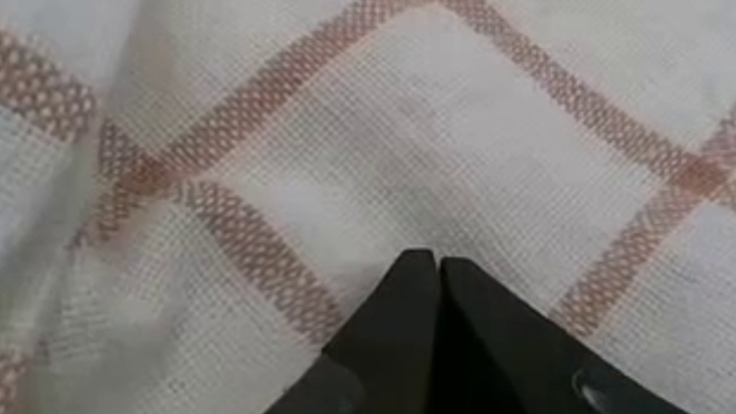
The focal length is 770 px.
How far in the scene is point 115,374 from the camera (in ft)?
0.344

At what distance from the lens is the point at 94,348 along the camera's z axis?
4.07 inches

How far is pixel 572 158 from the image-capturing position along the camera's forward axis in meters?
0.116

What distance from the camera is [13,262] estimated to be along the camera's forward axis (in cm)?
9.9

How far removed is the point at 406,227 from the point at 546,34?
39 millimetres

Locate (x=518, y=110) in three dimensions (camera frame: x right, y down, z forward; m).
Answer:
(0.023, -0.015, 0.118)

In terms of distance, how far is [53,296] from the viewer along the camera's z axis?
10.2 centimetres

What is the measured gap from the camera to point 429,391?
7.2cm

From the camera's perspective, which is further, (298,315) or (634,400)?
(298,315)

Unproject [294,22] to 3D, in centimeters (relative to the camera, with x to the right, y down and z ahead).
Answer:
(-1.1, -2.9, 11.8)

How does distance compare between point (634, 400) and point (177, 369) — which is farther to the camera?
point (177, 369)

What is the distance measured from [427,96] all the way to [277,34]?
2.5cm

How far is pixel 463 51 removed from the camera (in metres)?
0.120

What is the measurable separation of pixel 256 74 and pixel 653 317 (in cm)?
6.7

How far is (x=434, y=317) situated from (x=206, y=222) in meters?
0.039

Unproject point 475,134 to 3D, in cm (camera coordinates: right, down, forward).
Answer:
(1.6, -1.1, 11.5)

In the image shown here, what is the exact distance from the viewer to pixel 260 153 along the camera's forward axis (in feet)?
0.372

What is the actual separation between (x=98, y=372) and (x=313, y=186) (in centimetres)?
3.9

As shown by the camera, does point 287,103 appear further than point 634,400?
Yes

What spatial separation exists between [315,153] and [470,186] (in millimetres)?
23

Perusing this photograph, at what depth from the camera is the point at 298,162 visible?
114 mm
